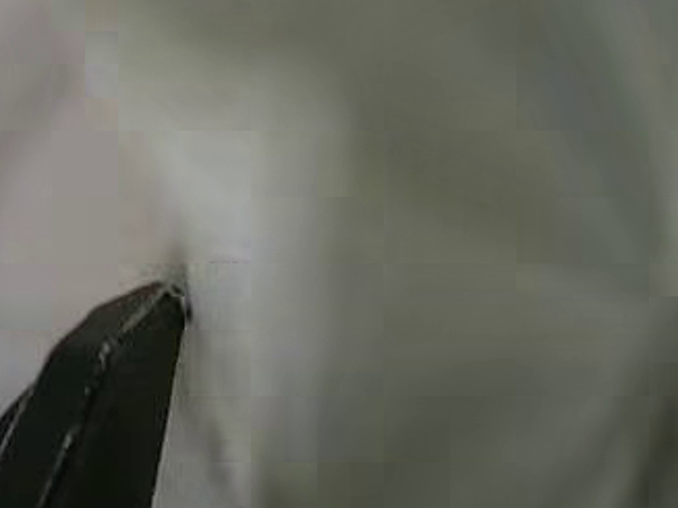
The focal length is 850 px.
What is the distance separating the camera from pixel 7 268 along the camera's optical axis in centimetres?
11.7

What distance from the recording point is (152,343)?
0.304ft

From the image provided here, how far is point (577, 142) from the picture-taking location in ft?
0.326

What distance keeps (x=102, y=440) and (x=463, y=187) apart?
1.77 inches

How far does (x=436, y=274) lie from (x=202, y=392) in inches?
1.25

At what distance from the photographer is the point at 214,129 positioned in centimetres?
9.9

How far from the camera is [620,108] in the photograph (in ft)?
0.328

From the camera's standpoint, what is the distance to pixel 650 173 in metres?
0.102

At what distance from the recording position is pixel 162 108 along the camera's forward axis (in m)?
0.102

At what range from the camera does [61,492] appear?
74mm

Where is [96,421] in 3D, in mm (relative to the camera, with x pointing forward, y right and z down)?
(82, -23, 16)

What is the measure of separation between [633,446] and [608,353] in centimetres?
1.1

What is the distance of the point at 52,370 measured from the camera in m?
0.084

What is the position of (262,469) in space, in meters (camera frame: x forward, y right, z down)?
(0.101, -0.009, 0.025)

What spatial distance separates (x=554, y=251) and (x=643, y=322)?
1.5 centimetres

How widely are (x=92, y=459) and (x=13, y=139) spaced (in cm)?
5.2

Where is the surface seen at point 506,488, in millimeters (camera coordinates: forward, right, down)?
(95, 19, 26)

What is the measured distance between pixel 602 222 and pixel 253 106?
0.044 meters
